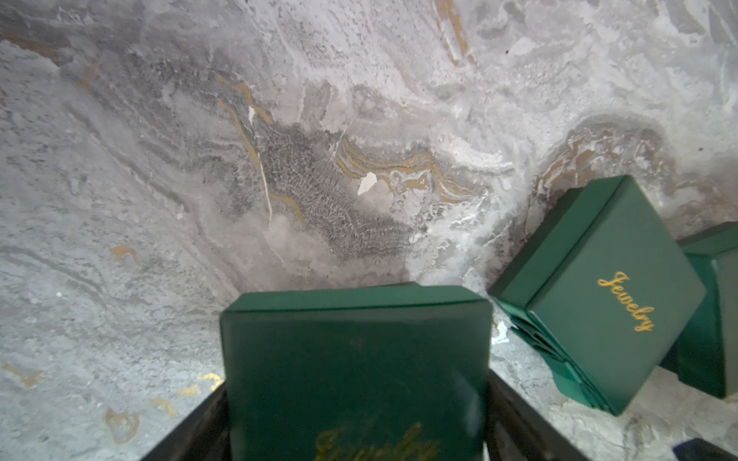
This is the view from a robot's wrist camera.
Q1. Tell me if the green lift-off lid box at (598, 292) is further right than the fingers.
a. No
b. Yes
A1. b.

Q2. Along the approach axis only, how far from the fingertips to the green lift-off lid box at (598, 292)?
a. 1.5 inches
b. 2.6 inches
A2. a.

